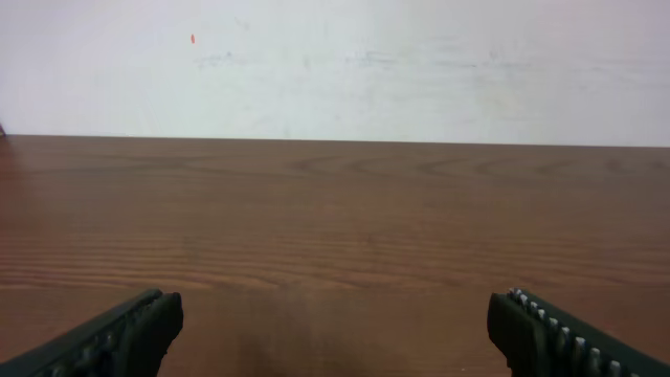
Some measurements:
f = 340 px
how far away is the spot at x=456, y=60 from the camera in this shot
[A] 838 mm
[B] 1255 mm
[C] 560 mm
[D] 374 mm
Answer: [C] 560 mm
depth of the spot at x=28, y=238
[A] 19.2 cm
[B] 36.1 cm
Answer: [B] 36.1 cm
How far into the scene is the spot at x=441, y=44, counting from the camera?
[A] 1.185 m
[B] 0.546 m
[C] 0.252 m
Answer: [B] 0.546 m
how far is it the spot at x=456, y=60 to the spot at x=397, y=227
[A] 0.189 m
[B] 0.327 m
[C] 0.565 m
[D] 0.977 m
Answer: [B] 0.327 m
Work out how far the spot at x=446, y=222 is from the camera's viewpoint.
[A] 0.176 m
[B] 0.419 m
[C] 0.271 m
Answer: [B] 0.419 m
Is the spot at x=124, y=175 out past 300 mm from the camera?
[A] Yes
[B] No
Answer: [A] Yes
